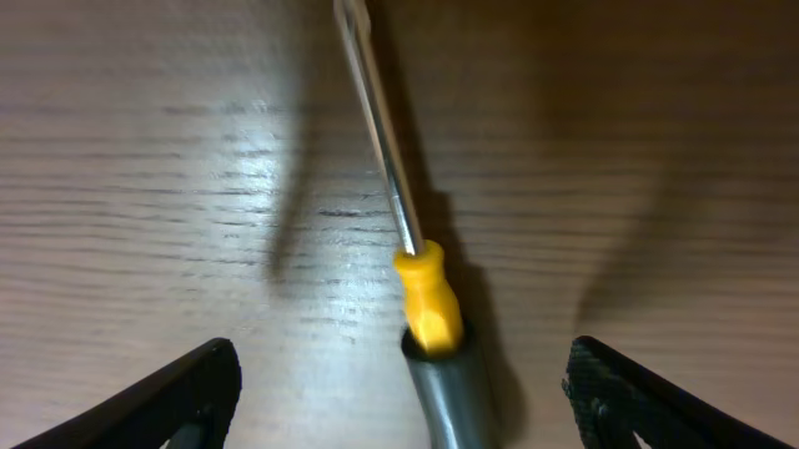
Q: For the screwdriver at x=442, y=353, what's the left/right correction for the gripper? Give it in cm.
A: right: 1.1 cm
Q: How far up or down in the gripper frame must the TCP shift to be aligned with the screwdriver at x=442, y=353? Give it in cm.
A: up: 0.7 cm
